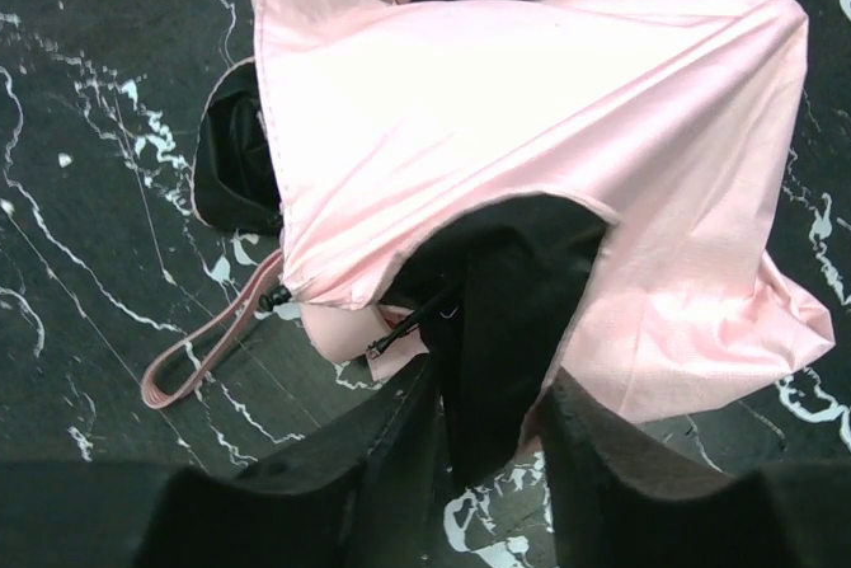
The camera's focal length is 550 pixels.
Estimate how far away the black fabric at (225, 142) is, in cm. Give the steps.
True size ≈ 5.0 cm
Edge pixels: (215, 91), (243, 231)
Apparent size = √((243 - 215)² + (231 - 91)²) = 143 px
Depth = focal length · true size / apparent size = 550 · 5.0 / 143 = 19.2 cm
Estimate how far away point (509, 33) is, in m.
0.125
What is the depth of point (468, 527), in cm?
21.1
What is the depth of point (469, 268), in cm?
11.1
